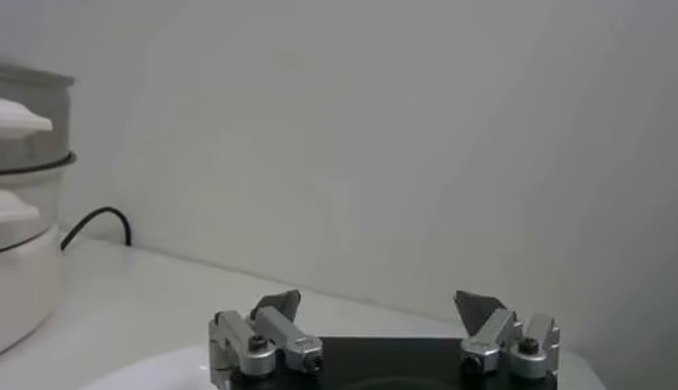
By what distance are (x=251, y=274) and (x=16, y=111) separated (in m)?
0.345

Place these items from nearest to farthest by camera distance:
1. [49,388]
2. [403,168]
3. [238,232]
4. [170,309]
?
[49,388]
[170,309]
[403,168]
[238,232]

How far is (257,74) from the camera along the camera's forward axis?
1.714 feet

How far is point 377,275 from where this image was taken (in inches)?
20.37

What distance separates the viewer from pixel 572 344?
0.471 m

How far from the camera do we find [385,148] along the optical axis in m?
0.494

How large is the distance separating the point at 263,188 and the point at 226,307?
159 millimetres

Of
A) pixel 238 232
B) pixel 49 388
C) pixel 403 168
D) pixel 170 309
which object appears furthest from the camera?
pixel 238 232

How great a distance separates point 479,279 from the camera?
487mm

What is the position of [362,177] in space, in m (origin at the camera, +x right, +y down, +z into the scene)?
(0.029, -0.021, 0.505)

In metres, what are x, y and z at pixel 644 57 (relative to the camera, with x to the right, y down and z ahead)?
(0.323, -0.145, 0.414)

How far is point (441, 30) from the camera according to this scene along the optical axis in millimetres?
461

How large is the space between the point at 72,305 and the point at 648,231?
0.613 m

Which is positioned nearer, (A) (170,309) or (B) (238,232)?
(A) (170,309)

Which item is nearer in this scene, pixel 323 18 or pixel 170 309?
pixel 170 309

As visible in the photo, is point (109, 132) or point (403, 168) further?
point (109, 132)

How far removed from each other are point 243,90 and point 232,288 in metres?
0.249

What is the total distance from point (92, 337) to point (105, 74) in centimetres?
37.3

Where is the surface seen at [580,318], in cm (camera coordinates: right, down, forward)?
(28.6, 14.6, 46.5)

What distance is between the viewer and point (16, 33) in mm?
604

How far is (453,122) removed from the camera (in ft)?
1.543

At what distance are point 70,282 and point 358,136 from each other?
1.197 feet

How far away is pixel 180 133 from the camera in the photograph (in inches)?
22.05
